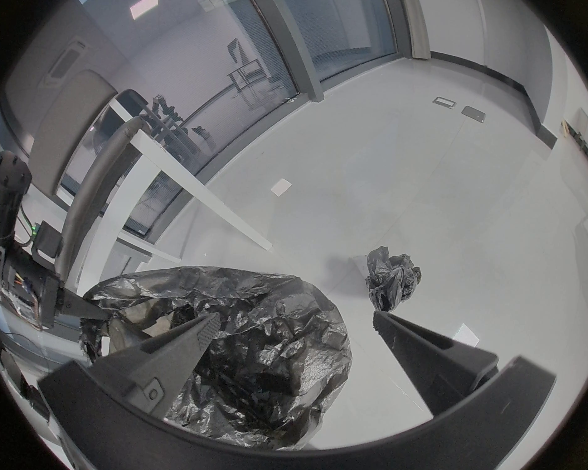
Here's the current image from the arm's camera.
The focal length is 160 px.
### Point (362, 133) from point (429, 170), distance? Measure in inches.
12.4 in

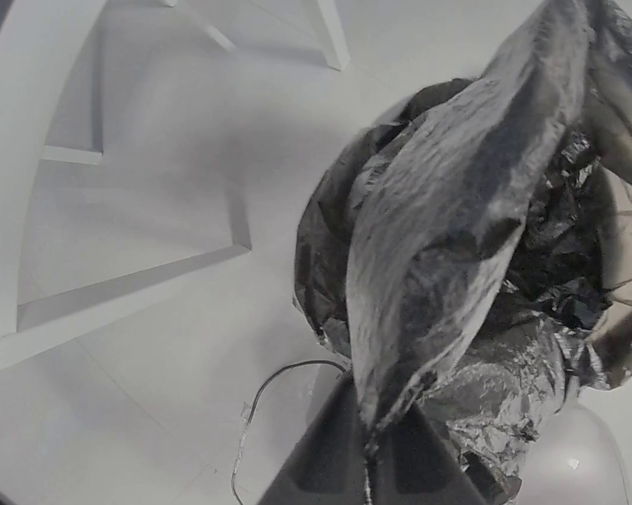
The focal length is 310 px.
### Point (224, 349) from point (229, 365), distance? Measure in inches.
1.2 in

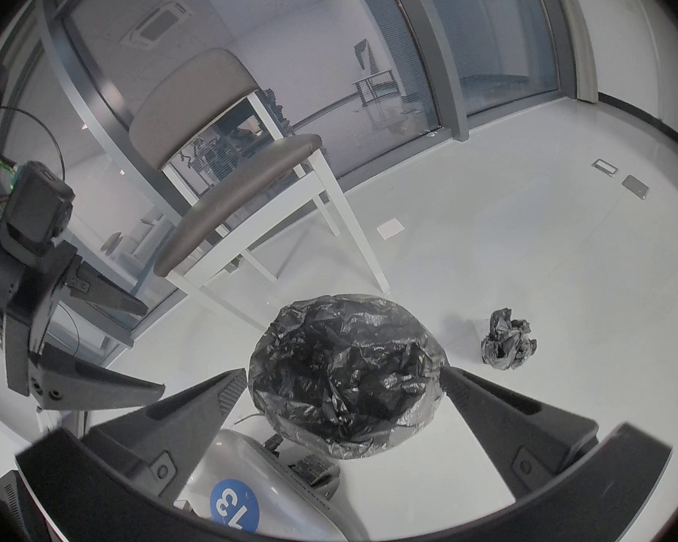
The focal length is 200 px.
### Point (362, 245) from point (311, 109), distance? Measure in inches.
31.8 in

